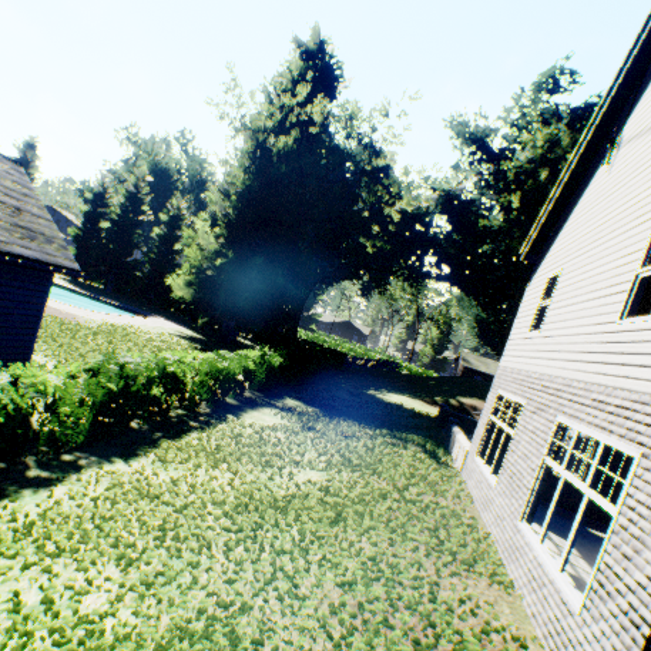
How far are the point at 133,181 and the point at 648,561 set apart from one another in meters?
52.8

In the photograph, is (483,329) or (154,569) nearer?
(154,569)

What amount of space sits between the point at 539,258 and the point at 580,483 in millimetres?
8980

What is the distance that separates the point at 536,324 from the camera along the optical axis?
1225cm

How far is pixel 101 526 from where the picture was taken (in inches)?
242

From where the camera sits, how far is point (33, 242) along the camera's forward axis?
10675mm

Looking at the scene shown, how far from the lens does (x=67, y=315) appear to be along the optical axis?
82.6 ft

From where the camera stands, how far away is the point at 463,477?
13637mm

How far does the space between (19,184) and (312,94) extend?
2876cm

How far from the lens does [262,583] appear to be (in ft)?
18.8

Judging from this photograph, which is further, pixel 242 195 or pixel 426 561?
pixel 242 195

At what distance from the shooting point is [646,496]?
201 inches

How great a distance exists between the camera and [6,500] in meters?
6.24

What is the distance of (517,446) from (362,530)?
4.03m

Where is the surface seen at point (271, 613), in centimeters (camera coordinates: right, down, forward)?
(-66, 344, 524)

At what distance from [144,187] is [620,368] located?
51.5 m

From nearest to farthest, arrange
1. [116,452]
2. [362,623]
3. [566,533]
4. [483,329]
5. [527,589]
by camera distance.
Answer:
[362,623], [527,589], [116,452], [566,533], [483,329]

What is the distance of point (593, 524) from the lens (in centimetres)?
1352

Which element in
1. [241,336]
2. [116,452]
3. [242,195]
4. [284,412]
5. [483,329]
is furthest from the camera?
[483,329]

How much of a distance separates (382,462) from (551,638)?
273 inches

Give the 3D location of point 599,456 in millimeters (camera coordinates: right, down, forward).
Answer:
(3634, 1778, 6379)

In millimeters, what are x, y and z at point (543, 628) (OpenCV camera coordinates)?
(2855, 4030, 6118)

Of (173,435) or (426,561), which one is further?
(173,435)
